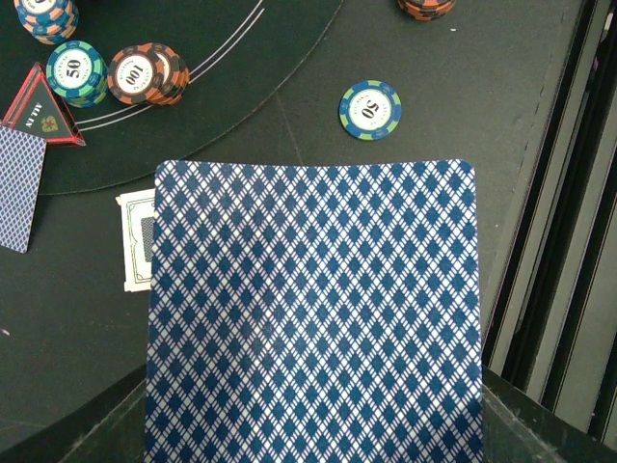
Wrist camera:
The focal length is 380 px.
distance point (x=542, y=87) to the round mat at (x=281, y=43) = 0.173 metres
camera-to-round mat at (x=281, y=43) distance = 0.258 metres
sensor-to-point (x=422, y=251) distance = 0.070 metres
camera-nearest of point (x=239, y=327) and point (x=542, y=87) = Point (x=239, y=327)
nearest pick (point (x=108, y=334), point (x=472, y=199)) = Point (x=472, y=199)
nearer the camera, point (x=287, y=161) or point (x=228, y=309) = Point (x=228, y=309)
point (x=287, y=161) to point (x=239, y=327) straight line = 0.197 metres
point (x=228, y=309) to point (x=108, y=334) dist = 0.237 metres
